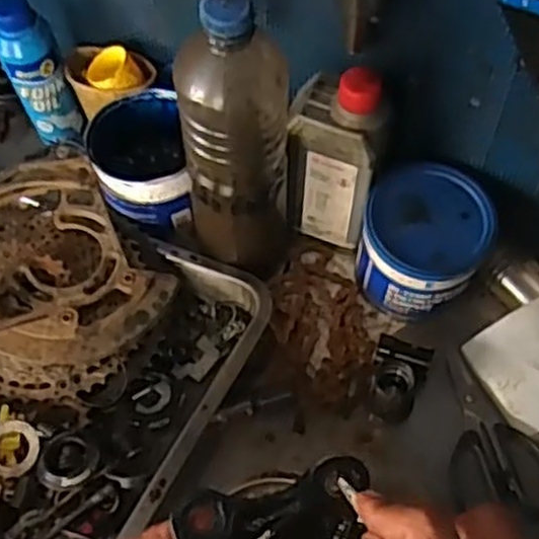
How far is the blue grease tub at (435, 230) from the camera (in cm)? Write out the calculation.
Edge pixels: (415, 162), (415, 317)
Physical span ≈ 12.9 cm
Span in pixels = 317 - 162 = 155 px
Focal length ≈ 790 px
Distance from the camera = focal length · physical span / span in pixels = 790 · 12.9 / 155 = 65.7 cm
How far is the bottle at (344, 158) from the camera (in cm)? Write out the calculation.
Edge pixels: (354, 66), (334, 246)
Physical span ≈ 14.6 cm
Span in pixels = √((354 - 334)² + (246 - 66)²) = 181 px
Distance from the camera = focal length · physical span / span in pixels = 790 · 14.6 / 181 = 63.7 cm
